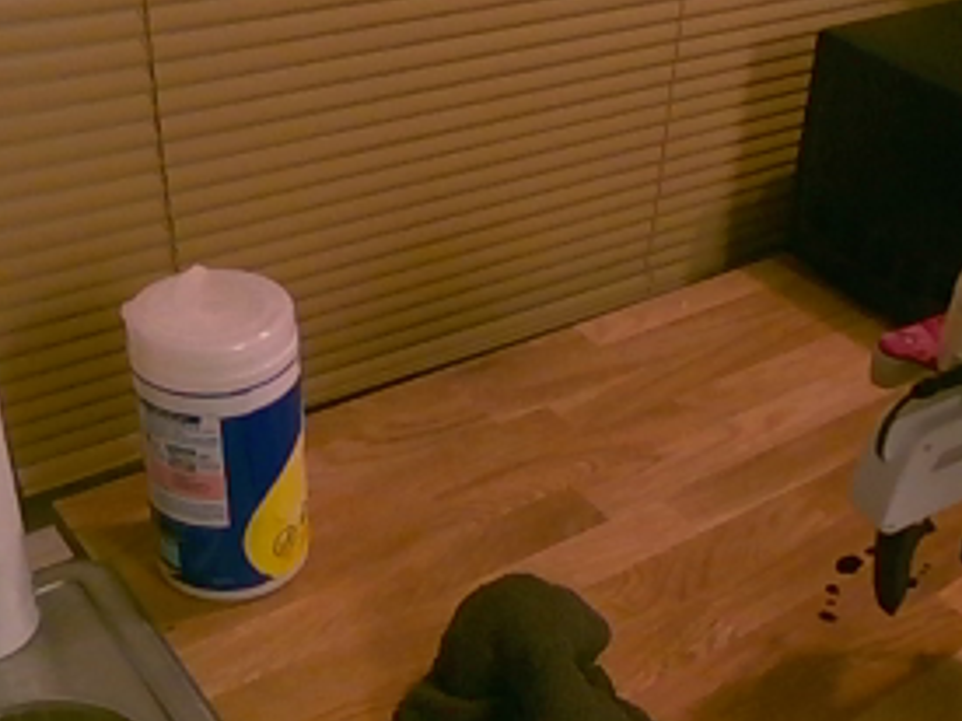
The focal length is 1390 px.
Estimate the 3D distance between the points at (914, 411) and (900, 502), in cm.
5.5
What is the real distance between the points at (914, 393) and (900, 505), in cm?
7.1
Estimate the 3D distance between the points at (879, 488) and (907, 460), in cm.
2.7
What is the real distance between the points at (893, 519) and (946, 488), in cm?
4.2
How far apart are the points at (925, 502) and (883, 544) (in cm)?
6.4
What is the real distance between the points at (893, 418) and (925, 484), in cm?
5.7
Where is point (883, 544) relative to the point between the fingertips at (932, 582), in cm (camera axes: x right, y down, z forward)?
-4.4, -3.2, -5.7
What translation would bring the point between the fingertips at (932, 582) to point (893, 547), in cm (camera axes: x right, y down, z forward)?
-3.9, -3.1, -6.5
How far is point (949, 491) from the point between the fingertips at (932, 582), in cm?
12.2
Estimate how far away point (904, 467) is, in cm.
78.1
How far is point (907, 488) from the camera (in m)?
0.794
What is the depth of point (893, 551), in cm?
86.4
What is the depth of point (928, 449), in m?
0.783
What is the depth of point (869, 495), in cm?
80.3
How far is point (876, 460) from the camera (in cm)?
79.4
